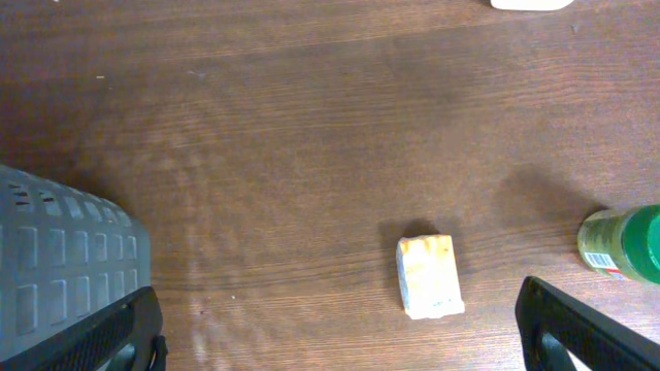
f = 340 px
1. How far is the box at (428, 273) to the grey basket at (62, 257) (cm)?
29
2. How far away from the viewer does the grey basket at (62, 257) sit (cm)?
23
3. What's the range from the camera to the surface at (541, 117) (cm)?
37
4. how far away is the box at (428, 273) from the camera in this shot
Measure in cm.
32
5. How much distance separates the camera from the surface at (255, 336) (cm)?
35
